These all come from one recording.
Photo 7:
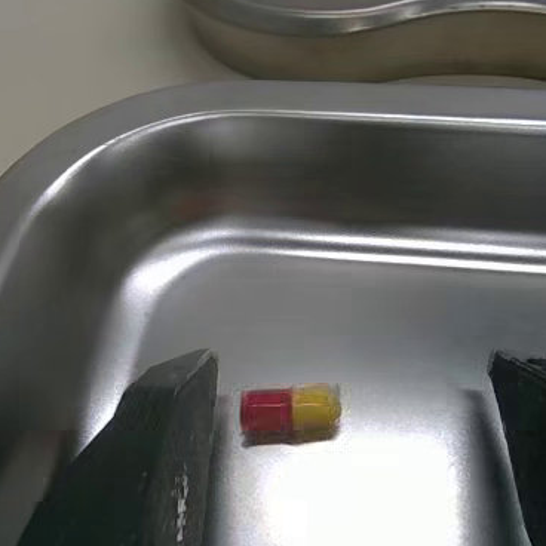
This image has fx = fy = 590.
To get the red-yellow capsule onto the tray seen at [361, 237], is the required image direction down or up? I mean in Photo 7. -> up
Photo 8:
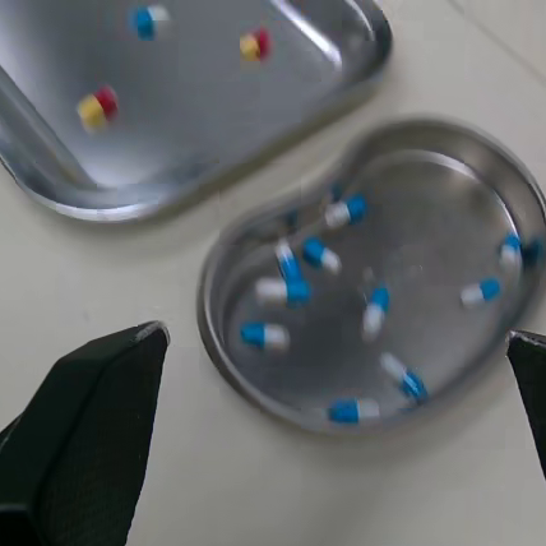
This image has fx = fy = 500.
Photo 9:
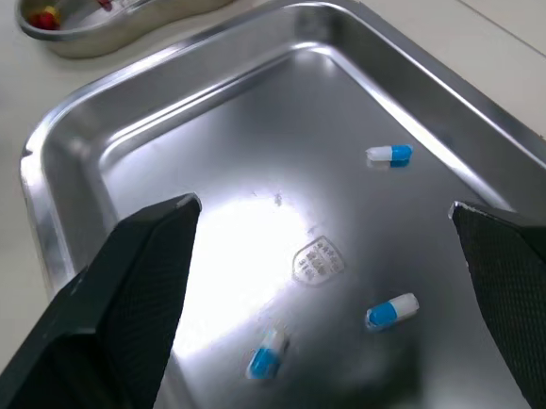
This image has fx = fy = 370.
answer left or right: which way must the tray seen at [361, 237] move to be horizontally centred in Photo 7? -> left
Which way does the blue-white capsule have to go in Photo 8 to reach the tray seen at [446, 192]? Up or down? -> up
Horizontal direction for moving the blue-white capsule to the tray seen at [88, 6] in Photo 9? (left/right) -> left
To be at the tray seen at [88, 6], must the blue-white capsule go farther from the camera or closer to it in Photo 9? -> farther
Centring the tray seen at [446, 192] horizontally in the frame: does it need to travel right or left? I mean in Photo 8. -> left
